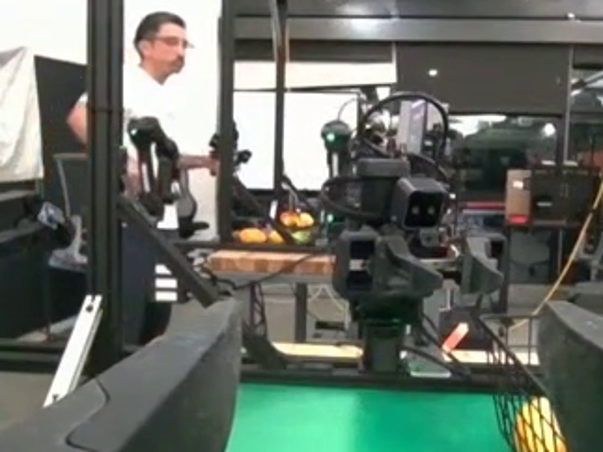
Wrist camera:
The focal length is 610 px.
lens-to-spot at x=516, y=15 distance - 3.681m
the spot at x=462, y=361 range from camera - 0.771m
straight-line distance the spot at x=111, y=142 to the spot at x=374, y=290 - 0.394m
which nearer the spot at x=374, y=290 vs the spot at x=15, y=75 - The spot at x=374, y=290
